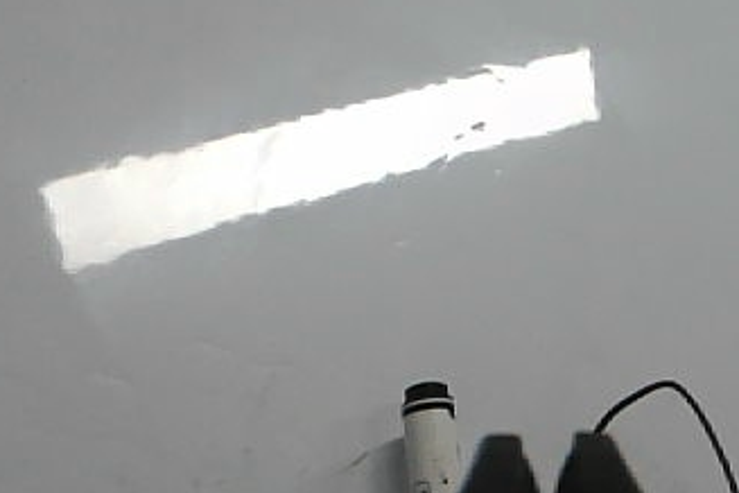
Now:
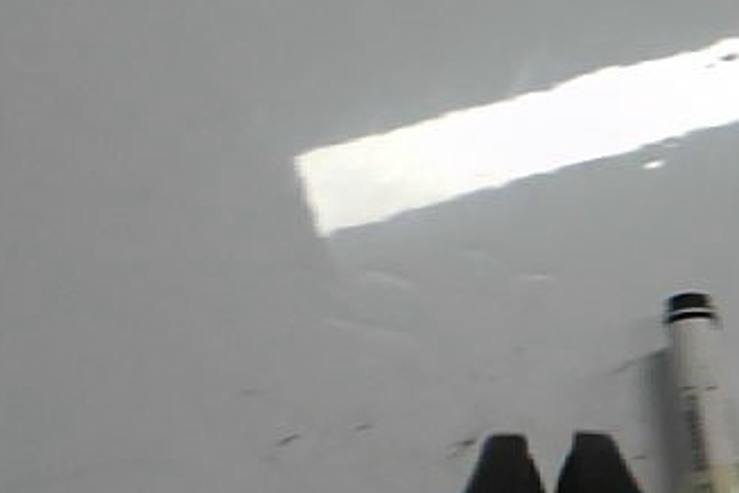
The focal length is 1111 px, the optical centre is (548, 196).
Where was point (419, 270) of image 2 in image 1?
[135, 369]
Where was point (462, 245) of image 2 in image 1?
[183, 339]
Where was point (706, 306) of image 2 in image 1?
[443, 396]
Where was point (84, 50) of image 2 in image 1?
out of view
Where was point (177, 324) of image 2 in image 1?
out of view
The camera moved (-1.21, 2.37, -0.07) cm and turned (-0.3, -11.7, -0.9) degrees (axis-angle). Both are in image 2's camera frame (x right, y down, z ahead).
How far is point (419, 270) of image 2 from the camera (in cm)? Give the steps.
Same point in image 1: (135, 369)
Lens distortion: small
Without the rotation = (135, 369) rotated by (0.3, 11.7, 0.9) degrees = (376, 350)
Disparity in y = 350 - 270 = 80 px
Pixels from centre = 350 - 196 = 154 px
Depth = (focal length * move down - pixels from centre * move ahead) / disparity = (1111 * 2.37 - 154 * (-0.07)) / 80 = (2633.07 - (-10.78)) / 80 = 2643.85 / 80 = 33.0 cm
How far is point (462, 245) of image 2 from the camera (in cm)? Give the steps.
Same point in image 1: (183, 339)
Lens distortion: small
Without the rotation = (183, 339) rotated by (0.3, 11.7, 0.9) degrees = (420, 323)
Disparity in y = 323 - 245 = 78 px
Pixels from centre = 323 - 196 = 127 px
Depth = (focal length * move down - pixels from centre * move ahead) / disparity = (1111 * 2.37 - 127 * (-0.07)) / 78 = (2633.07 - (-8.89)) / 78 = 2641.96 / 78 = 33.9 cm
